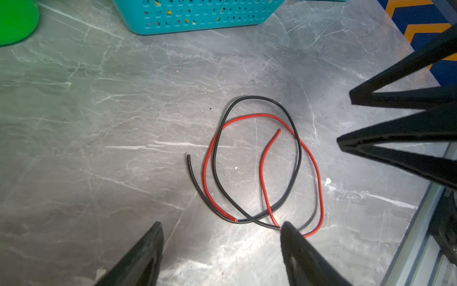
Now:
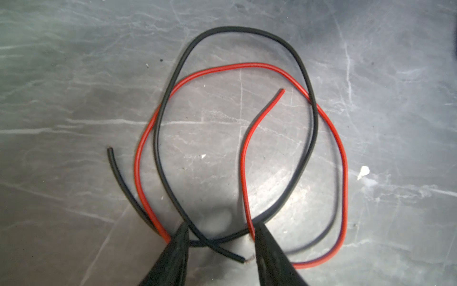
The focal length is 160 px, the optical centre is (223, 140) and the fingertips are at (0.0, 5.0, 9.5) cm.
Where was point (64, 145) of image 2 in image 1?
[153, 157]
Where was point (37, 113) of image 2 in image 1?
[137, 136]
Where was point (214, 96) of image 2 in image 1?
[241, 131]
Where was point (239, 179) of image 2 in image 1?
[259, 183]
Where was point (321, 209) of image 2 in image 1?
[306, 204]
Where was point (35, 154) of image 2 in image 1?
[135, 162]
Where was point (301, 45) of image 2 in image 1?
[287, 105]
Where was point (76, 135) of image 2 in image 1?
[160, 151]
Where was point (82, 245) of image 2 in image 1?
[163, 225]
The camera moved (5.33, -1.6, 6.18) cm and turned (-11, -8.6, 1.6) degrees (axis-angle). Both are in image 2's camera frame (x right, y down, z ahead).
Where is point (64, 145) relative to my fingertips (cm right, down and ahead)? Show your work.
Same point in image 1: (153, 157)
Lens distortion: small
With the camera's turn undone = (153, 157) rotated by (11, 8.6, -1.6) degrees = (180, 128)
Shift in x = 180 - 64 = 116 px
Pixels from centre = 180 - 223 = -43 px
Depth = (focal length * move right - pixels from centre * move ahead) / shift = (160 * 5.33 - (-43) * 6.18) / 116 = (852.8 - (-265.74)) / 116 = 1118.54 / 116 = 9.6 cm
Right of the camera = (x - centre x) * depth / focal length = (64 - 223) * 9.6 / 160 = -9.5 cm
Down from the camera = (y - centre y) * depth / focal length = (145 - 140) * 9.6 / 160 = 0.3 cm
Offset = (right, down, depth) - fingertips = (-9.5, 0.3, 9.6) - (0.0, 5.0, 9.5) = (-9.5, -4.7, 0.1) cm
Is that point where the fingertips would close? no
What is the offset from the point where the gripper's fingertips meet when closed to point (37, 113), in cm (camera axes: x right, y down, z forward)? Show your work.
Same point in image 1: (137, 136)
Lens distortion: small
With the camera's turn undone = (137, 136) rotated by (11, 8.6, -1.6) degrees = (164, 108)
Shift in x = 164 - 37 = 127 px
Pixels from centre = 164 - 223 = -59 px
Depth = (focal length * move right - pixels from centre * move ahead) / shift = (160 * 5.33 - (-59) * 6.18) / 127 = (852.8 - (-364.62)) / 127 = 1217.42 / 127 = 9.6 cm
Right of the camera = (x - centre x) * depth / focal length = (37 - 223) * 9.6 / 160 = -11.2 cm
Down from the camera = (y - centre y) * depth / focal length = (113 - 140) * 9.6 / 160 = -1.6 cm
Offset = (right, down, depth) - fingertips = (-11.2, -1.6, 9.6) - (0.0, 5.0, 9.5) = (-11.2, -6.6, 0.1) cm
Is that point where the fingertips would close? no
